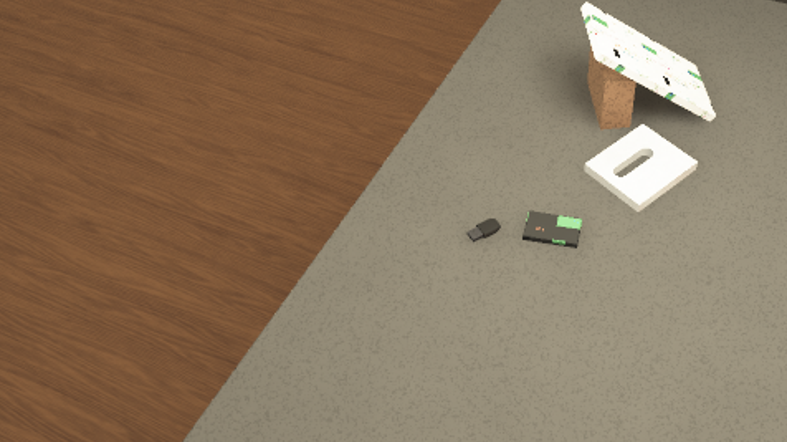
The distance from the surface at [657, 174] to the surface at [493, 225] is 7.0 in.
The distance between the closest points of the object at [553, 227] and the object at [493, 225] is 0.9 in.
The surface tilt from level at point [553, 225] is 0 degrees.
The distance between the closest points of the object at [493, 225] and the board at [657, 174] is 4.5 in.
